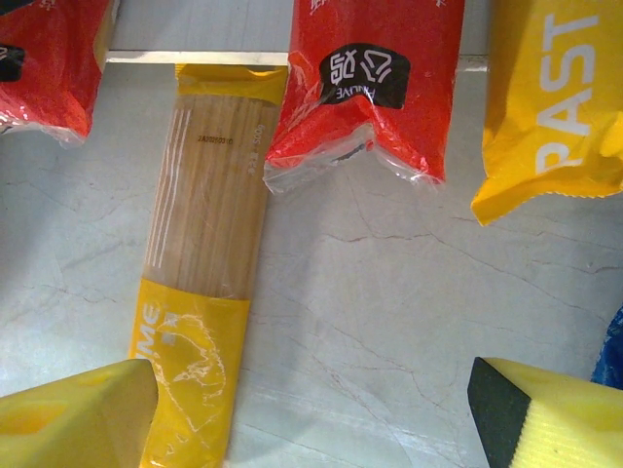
Input: Pixel 306,25 is how far from the camera?
Output: 160 mm
Input: nearer the camera? pixel 478,353 or pixel 286,241
Output: pixel 478,353
Input: Give me the difference in range between pixel 242,140 and pixel 505,175, the first being farther.
Output: 107 mm
Input: For the log: distance between pixel 606,236 and pixel 286,241?
Output: 188 mm
Input: Depth estimate for pixel 456,253, please.
Output: 232 mm
Input: What's the camera depth reading for pixel 606,236?
Output: 210 mm
